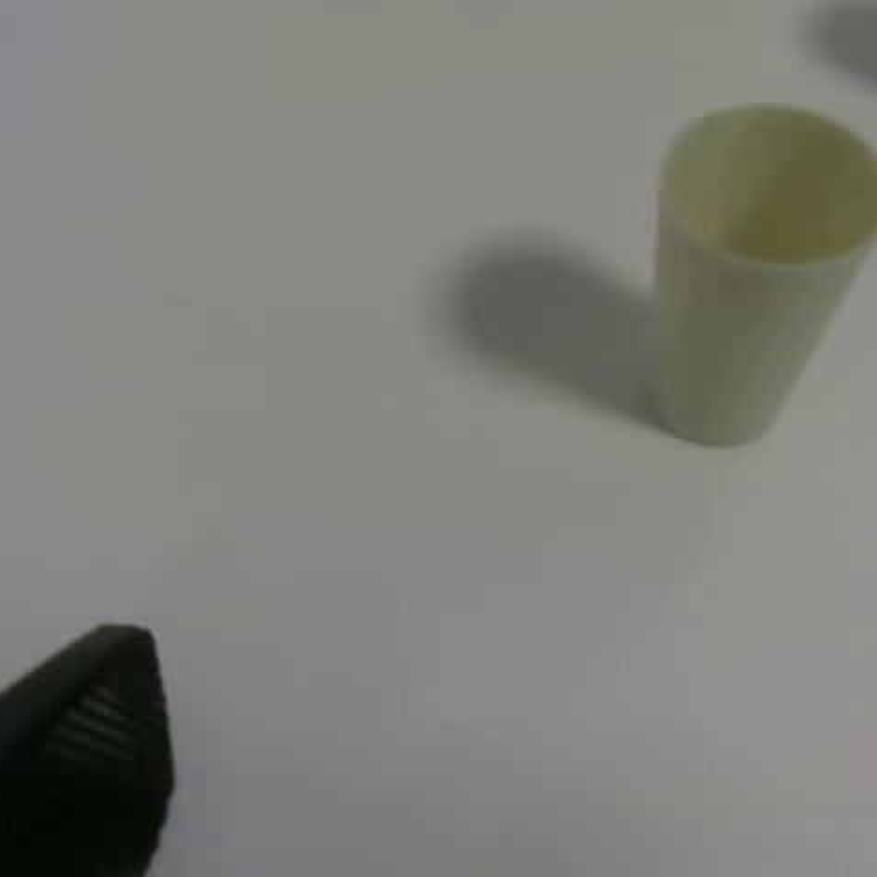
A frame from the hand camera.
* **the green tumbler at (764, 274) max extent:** 10.4 centimeters
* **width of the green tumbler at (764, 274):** 5.8 centimeters
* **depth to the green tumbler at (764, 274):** 29.3 centimeters
